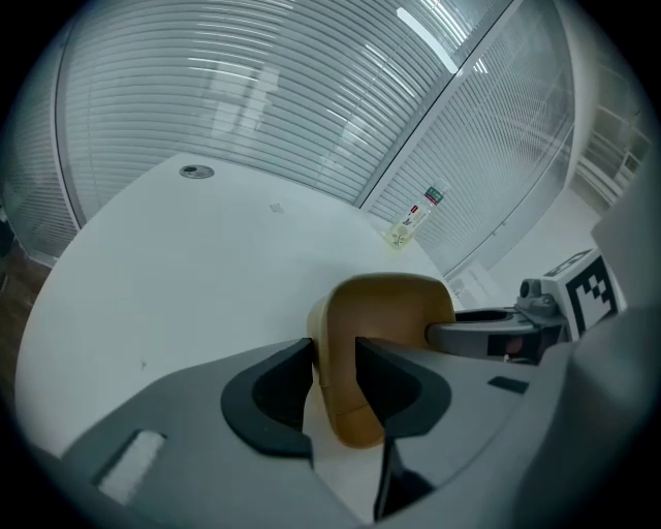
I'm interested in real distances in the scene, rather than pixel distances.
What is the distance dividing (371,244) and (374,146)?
28.3cm

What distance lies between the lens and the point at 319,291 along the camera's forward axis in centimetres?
18.5

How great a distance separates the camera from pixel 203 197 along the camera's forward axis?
7.11 inches

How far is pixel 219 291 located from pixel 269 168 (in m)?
0.353

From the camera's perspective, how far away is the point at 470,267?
1053 millimetres

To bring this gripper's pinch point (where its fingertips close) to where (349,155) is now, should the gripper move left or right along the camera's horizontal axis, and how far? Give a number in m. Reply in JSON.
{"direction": "right", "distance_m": 0.039}

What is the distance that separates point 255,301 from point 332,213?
26.3 centimetres

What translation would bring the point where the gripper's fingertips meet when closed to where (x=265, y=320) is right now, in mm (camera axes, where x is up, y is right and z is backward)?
(1, -69, -22)

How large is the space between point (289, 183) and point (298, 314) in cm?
31.9

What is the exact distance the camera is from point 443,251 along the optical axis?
2.821ft

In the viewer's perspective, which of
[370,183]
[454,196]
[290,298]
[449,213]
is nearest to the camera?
[290,298]

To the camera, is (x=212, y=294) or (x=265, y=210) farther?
(x=265, y=210)

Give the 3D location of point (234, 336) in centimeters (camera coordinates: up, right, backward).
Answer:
(-6.0, -8.1, -11.0)

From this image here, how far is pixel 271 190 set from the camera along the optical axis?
0.280m

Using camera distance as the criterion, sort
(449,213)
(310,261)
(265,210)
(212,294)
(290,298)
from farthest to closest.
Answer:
(449,213) > (265,210) > (310,261) > (290,298) > (212,294)

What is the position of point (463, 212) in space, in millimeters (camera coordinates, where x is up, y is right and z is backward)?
(258, 654, -624)

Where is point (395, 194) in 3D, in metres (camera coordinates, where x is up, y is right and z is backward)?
(0.239, 0.216, -0.491)

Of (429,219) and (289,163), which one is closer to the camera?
(289,163)

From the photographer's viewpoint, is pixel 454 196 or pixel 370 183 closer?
pixel 370 183

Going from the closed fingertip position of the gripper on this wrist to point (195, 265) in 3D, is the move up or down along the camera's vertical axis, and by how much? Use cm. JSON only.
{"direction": "up", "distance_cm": 5.2}

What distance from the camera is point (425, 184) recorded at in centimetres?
48.0

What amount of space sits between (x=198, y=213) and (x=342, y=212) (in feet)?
0.982

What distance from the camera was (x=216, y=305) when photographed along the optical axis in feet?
0.381

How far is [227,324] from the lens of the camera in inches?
4.42

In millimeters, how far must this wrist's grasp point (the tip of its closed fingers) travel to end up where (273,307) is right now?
75

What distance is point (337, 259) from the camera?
242 millimetres

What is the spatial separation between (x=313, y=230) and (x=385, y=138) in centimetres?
35.0
